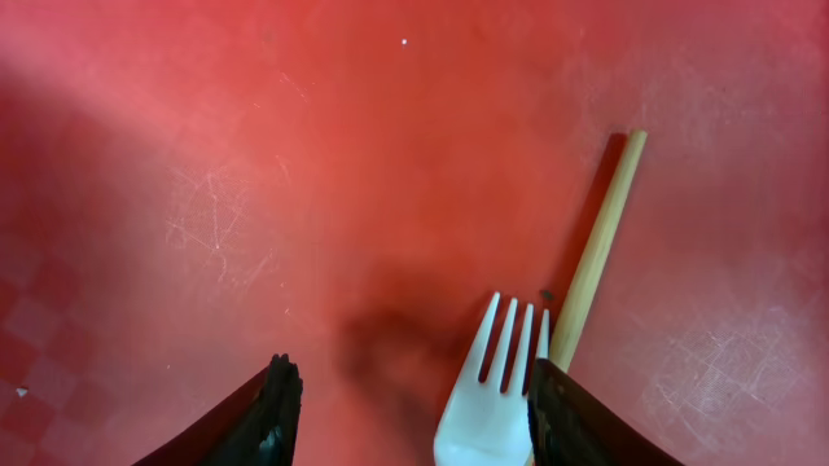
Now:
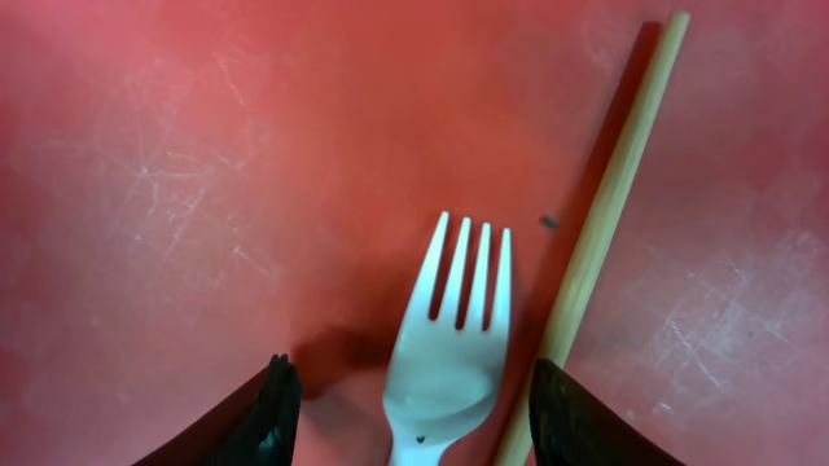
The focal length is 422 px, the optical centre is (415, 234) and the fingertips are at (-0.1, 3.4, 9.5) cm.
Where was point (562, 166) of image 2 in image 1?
[553, 248]
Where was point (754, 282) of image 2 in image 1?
[729, 349]
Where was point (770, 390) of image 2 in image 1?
[750, 447]
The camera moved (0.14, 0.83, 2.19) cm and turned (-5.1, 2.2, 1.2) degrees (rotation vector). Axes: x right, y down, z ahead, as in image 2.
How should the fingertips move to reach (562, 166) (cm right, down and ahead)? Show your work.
Match in image 1: (553, 248)
Lens distortion: small
With the camera's turn undone = (553, 248) rotated by (5.1, -2.2, -1.2) degrees = (535, 208)
Parallax in y = 208 − 166 = 42 px
Pixels from centre = 208 − 234 = -26 px
Depth = (focal length × move down − pixels from centre × move ahead) / parallax = (422 × 0.83 − (-26) × 2.19) / 42 = (350.26 − (-56.94)) / 42 = 407.2 / 42 = 9.7 cm
Right of the camera = (x − centre x) × depth / focal length = (562 − 415) × 9.7 / 422 = 3.4 cm
Down from the camera = (y − centre y) × depth / focal length = (166 − 234) × 9.7 / 422 = -1.6 cm
From the fingertips = (right, down, depth) − fingertips = (3.4, -1.6, 9.7) − (-0.1, 3.4, 9.5) = (3.5, -5.0, 0.2) cm
Between the fingers? no
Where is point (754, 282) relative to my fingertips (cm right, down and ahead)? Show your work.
Match in image 1: (729, 349)
Lens distortion: small
With the camera's turn undone = (729, 349) rotated by (5.1, -2.2, -1.2) degrees = (701, 301)
Parallax in x = 701 − 754 = -53 px
Pixels from centre = 701 − 415 = 286 px
Depth = (focal length × move right − pixels from centre × move ahead) / parallax = (422 × 0.14 − 286 × 2.19) / (-53) = (59.08 − 626.34) / (-53) = -567.26 / (-53) = 10.7 cm
Right of the camera = (x − centre x) × depth / focal length = (754 − 415) × 10.7 / 422 = 8.6 cm
Down from the camera = (y − centre y) × depth / focal length = (282 − 234) × 10.7 / 422 = 1.2 cm
From the fingertips = (right, down, depth) − fingertips = (8.6, 1.2, 10.7) − (-0.1, 3.4, 9.5) = (8.7, -2.2, 1.2) cm
Between the fingers? no
